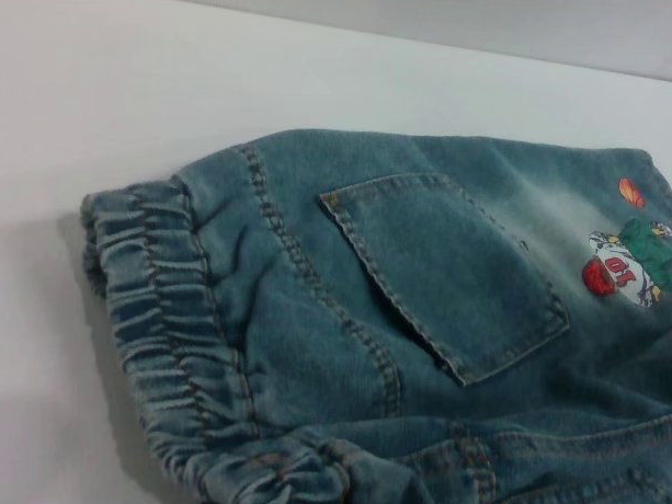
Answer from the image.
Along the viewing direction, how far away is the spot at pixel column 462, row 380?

30.0 cm

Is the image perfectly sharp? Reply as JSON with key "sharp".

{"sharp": false}

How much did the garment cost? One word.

Unknown

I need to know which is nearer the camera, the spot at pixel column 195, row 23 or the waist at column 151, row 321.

the waist at column 151, row 321

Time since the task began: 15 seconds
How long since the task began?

15 seconds

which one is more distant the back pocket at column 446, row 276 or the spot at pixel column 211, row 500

the back pocket at column 446, row 276

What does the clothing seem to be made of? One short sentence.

It seems to be made of denim.

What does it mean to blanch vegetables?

Boil briefly, then chill quickly

